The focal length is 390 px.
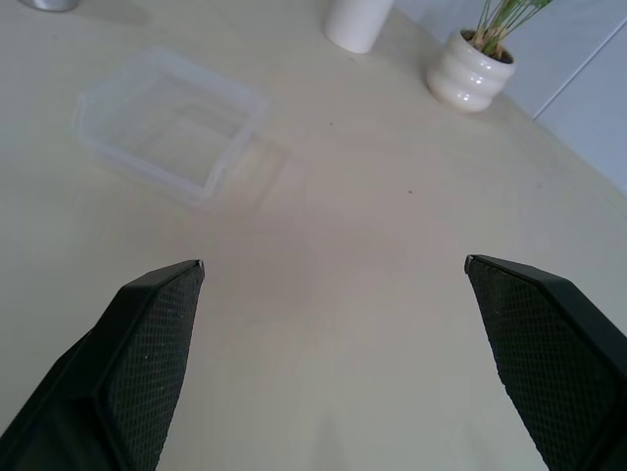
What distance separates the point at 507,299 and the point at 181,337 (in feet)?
0.236

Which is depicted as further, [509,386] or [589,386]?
[509,386]

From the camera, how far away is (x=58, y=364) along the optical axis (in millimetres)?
59

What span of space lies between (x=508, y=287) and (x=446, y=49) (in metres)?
0.538

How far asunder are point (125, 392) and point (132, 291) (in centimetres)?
1.9

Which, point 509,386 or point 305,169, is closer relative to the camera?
point 509,386

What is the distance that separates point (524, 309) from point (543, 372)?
0.012m

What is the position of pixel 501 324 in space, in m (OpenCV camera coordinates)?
(0.043, 0.021, 0.087)

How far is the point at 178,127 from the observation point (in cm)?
32.0

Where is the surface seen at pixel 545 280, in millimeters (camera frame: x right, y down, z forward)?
(46, 9, 75)

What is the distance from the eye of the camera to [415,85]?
21.54 inches

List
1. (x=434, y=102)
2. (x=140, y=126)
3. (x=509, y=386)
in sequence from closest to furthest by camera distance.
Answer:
(x=509, y=386) → (x=140, y=126) → (x=434, y=102)

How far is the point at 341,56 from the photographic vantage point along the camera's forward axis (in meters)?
0.520

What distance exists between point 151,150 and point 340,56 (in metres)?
0.328

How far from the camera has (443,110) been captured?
1.750 ft

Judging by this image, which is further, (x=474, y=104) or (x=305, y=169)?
(x=474, y=104)

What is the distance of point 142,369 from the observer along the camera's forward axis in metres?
0.066

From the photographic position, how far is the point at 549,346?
0.228 ft

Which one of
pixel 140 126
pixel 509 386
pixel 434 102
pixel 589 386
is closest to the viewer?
pixel 589 386

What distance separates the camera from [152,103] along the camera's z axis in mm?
326

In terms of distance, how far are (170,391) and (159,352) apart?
1.0 cm

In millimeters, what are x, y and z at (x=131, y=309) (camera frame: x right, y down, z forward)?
(-32, 14, 68)

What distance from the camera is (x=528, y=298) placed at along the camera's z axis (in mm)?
76
